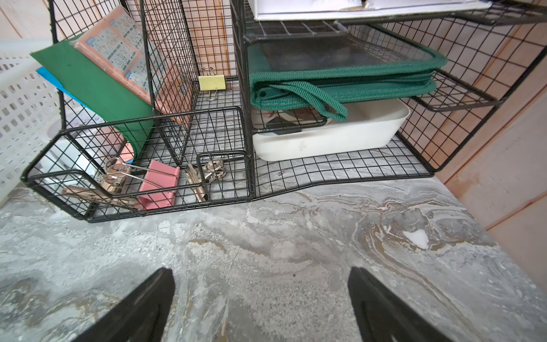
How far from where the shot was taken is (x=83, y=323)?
0.151 metres

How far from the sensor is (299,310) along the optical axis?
5.98 inches

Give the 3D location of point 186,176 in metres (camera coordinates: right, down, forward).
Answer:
(-0.092, 0.009, 0.232)

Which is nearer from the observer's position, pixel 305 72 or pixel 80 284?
pixel 305 72

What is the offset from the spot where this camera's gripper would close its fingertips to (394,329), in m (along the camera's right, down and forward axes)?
(0.045, 0.001, -0.030)

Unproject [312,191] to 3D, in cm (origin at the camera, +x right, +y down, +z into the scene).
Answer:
(5.9, 2.5, 22.6)

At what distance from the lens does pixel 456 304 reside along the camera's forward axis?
0.494 ft

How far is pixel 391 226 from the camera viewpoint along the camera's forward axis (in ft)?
0.638

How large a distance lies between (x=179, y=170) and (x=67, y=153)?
5.59 inches

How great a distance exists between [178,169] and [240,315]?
0.525ft

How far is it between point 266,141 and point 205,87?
0.235m

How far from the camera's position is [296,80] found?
14.7 centimetres

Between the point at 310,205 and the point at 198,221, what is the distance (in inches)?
4.87

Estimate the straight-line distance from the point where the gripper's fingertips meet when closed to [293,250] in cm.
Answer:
9.5

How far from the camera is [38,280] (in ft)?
0.568

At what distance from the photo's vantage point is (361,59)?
0.526 feet

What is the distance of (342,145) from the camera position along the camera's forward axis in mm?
233

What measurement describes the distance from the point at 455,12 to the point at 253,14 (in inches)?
5.51

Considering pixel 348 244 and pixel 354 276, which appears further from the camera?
pixel 348 244

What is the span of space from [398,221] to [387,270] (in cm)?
5.5

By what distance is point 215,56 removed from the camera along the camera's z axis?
1.256 ft

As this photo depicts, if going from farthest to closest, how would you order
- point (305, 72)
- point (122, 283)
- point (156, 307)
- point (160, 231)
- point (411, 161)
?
1. point (411, 161)
2. point (160, 231)
3. point (122, 283)
4. point (305, 72)
5. point (156, 307)

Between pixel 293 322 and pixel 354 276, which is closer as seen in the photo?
pixel 354 276

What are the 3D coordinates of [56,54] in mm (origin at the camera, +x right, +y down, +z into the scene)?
(-200, -104, 185)

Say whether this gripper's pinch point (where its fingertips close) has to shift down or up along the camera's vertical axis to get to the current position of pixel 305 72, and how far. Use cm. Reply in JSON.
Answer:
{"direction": "up", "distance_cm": 11.7}

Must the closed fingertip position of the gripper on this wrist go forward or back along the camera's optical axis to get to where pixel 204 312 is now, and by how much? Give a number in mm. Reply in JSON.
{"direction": "forward", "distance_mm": 58}

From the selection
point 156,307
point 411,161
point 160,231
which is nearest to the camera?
point 156,307
